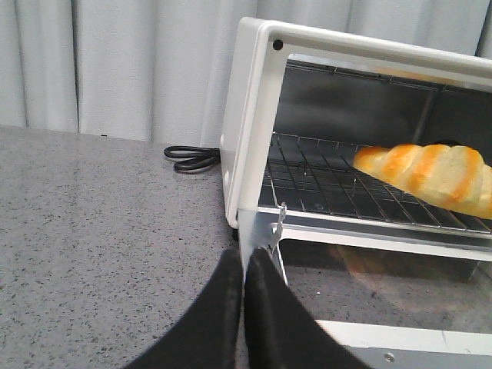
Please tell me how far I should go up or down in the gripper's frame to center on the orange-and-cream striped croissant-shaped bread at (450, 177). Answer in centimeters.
5.0 cm down
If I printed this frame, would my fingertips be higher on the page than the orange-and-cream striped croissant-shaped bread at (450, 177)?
no
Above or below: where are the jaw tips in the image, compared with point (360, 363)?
above
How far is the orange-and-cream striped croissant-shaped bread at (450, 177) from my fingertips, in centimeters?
roughly 27.6 cm
